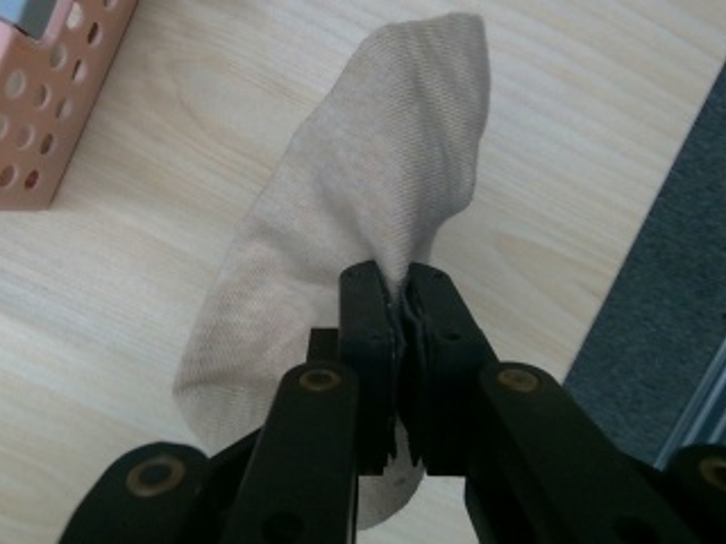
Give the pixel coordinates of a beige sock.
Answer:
[355, 239]

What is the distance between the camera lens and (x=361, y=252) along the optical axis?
11.5 centimetres

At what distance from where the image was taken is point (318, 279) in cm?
12.8

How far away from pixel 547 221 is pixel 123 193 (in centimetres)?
18.5

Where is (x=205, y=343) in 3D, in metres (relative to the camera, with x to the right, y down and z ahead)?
(-0.047, 0.021, 0.145)

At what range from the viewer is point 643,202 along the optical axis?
0.736ft

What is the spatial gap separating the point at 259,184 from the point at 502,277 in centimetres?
11.4

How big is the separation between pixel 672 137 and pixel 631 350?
0.86 m

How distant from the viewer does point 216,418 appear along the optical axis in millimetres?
151

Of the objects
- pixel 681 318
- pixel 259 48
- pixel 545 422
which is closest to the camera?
pixel 545 422

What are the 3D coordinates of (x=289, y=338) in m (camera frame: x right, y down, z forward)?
(-0.020, 0.018, 0.135)

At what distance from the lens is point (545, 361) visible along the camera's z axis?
227mm

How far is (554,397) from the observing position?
0.07 metres

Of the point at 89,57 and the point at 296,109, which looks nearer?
the point at 89,57

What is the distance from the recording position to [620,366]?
38.26 inches

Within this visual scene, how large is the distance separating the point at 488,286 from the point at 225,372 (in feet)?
0.41

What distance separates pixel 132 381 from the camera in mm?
213

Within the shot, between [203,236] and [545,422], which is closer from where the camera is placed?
[545,422]
